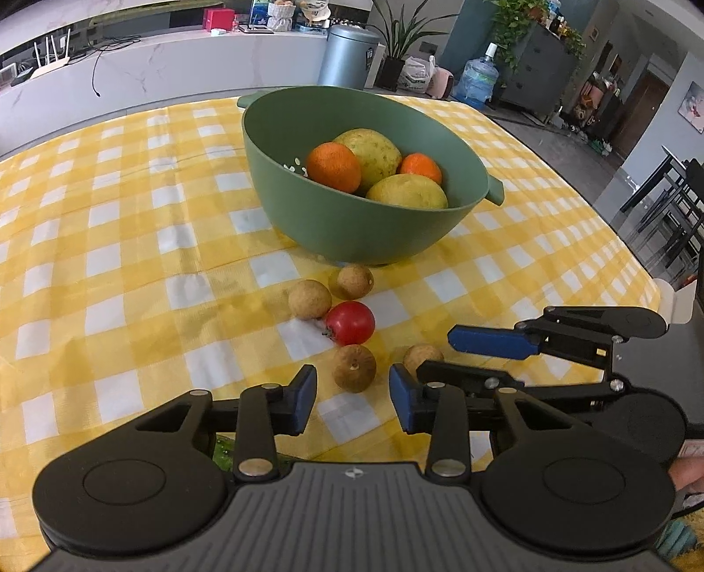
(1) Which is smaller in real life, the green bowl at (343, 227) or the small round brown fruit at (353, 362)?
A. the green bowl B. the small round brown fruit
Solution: B. the small round brown fruit
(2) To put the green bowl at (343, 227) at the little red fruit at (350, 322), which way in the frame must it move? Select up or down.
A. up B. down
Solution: B. down
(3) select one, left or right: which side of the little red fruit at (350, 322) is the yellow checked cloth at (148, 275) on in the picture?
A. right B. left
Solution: B. left
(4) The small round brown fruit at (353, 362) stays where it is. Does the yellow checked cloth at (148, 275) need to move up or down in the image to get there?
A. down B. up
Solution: A. down
